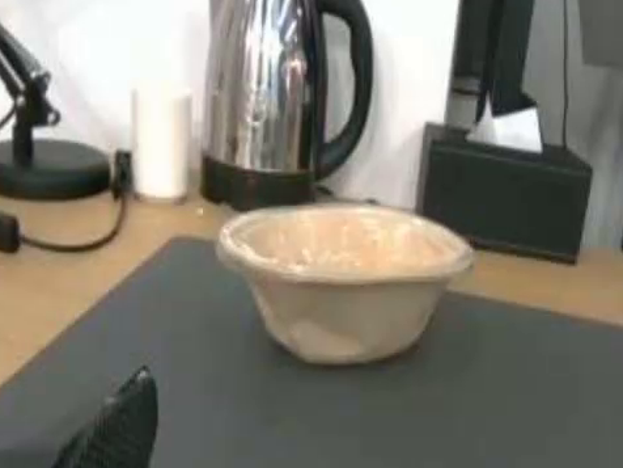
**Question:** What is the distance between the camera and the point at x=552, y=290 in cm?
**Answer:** Estimated at 69 cm.

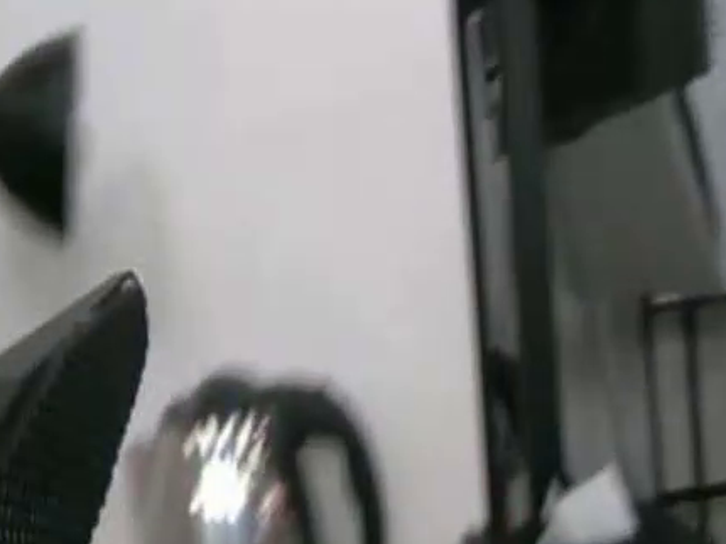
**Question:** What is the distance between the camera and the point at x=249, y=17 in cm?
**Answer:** Estimated at 76 cm.

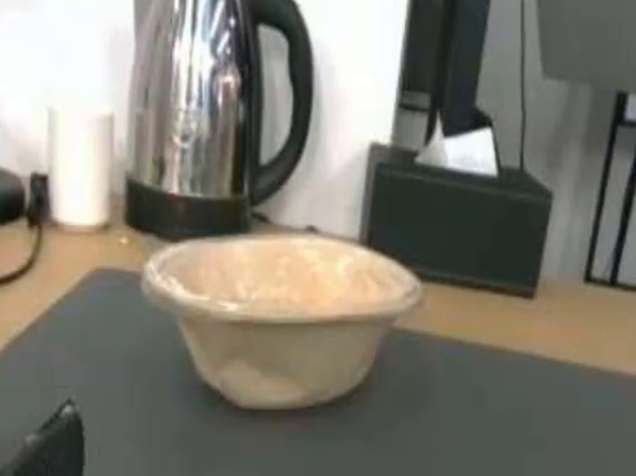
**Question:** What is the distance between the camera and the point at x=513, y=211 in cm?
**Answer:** Estimated at 79 cm.

